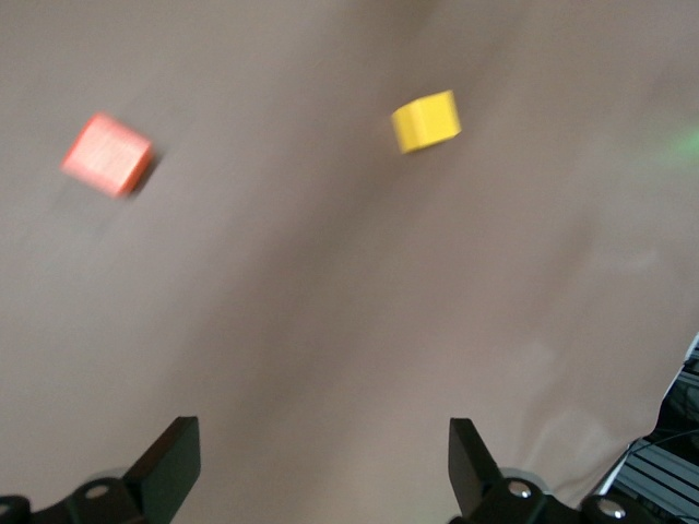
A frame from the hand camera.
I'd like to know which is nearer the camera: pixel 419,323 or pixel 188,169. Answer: Closer: pixel 188,169
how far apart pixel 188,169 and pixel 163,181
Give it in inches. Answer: Somewhere around 1.1 inches.
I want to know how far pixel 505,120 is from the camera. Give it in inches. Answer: Its depth is about 22.1 inches.
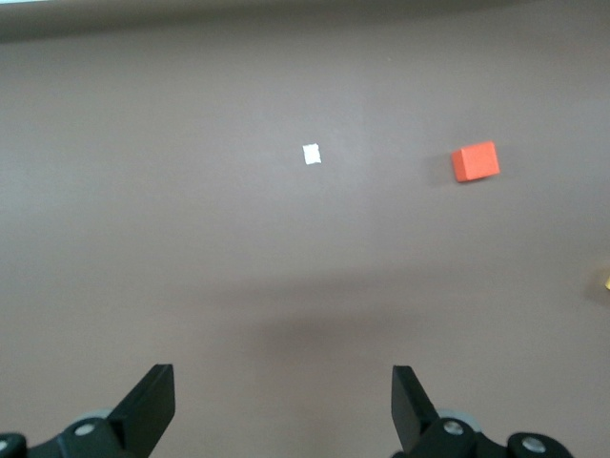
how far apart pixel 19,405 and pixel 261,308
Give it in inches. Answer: Somewhere around 19.3 inches.
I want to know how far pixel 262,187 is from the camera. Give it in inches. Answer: Its depth is about 24.4 inches.
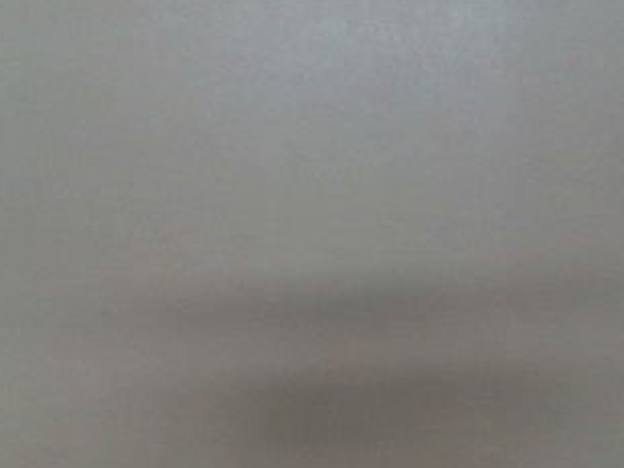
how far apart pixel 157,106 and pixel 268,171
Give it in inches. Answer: Somewhere around 3.7 inches.
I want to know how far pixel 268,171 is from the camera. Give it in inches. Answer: Its depth is about 22.6 inches.
